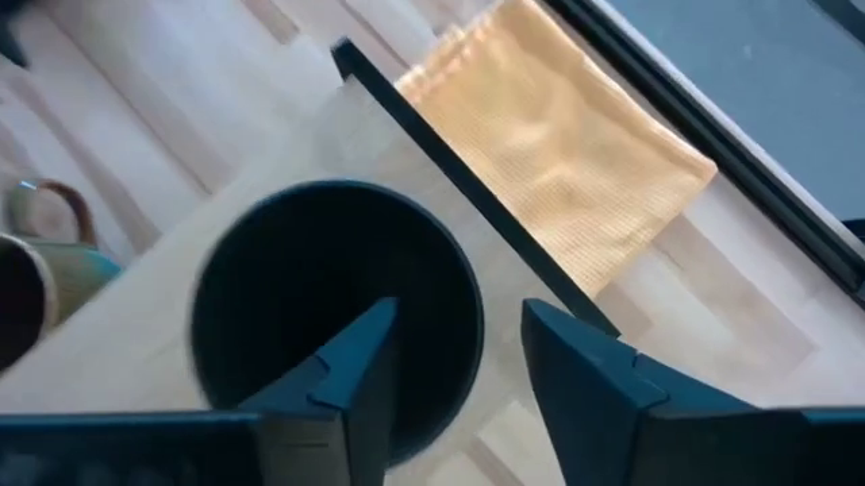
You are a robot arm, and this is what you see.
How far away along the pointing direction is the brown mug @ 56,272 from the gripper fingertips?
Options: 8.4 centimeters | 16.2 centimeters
16.2 centimeters
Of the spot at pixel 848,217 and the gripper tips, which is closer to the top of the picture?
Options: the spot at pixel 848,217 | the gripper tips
the spot at pixel 848,217
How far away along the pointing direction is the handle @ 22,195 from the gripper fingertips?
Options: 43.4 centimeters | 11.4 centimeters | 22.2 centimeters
22.2 centimeters
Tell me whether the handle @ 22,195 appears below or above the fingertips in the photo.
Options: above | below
above
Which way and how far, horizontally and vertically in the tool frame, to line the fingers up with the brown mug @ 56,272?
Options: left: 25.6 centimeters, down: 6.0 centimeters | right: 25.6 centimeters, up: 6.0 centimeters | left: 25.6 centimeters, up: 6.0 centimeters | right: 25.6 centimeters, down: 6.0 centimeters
left: 25.6 centimeters, down: 6.0 centimeters
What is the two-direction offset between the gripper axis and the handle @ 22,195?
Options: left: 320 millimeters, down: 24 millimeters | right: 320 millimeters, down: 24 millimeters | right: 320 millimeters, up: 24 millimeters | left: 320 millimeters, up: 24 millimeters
left: 320 millimeters, down: 24 millimeters
